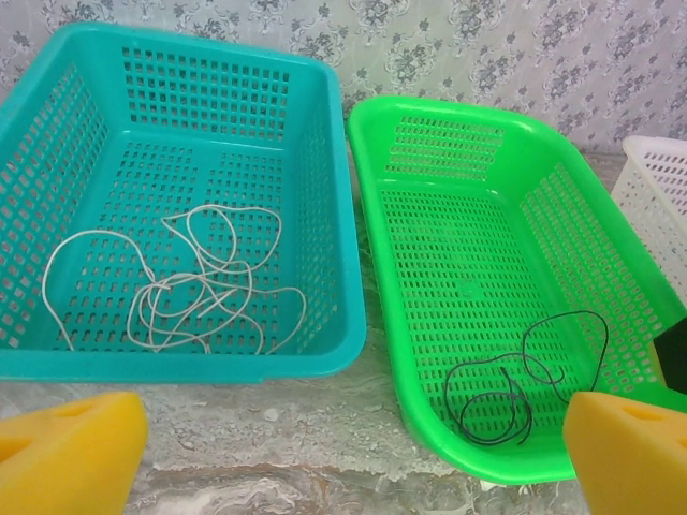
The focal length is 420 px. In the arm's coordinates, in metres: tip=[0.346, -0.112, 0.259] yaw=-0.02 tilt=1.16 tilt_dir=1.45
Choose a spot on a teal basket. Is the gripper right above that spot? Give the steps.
Teal basket: pixel (322, 215)
Spot straight below the gripper: below the picture
Gap right in the picture ≈ 0.009 m
Gap up in the picture ≈ 0.220 m
Picture right, in the arm's axes = (cos(yaw), sin(yaw)) = (cos(-0.02), sin(-0.02)) = (1.000, -0.020)
Picture up, in the arm's axes = (-sin(yaw), cos(yaw)) = (0.020, 1.000)
Move = gap right · picture right + gap up · picture up = 0.009 · (1.000, -0.020) + 0.220 · (0.020, 1.000) = (0.013, 0.220) m
Target = tip + move = (0.346, -0.112) + (0.013, 0.220) = (0.359, 0.108) m
Distance to move = √(0.013² + 0.220²) = 0.220 m
Lined up (within 0.02 m)? 0.220 ≥ 0.02, so no
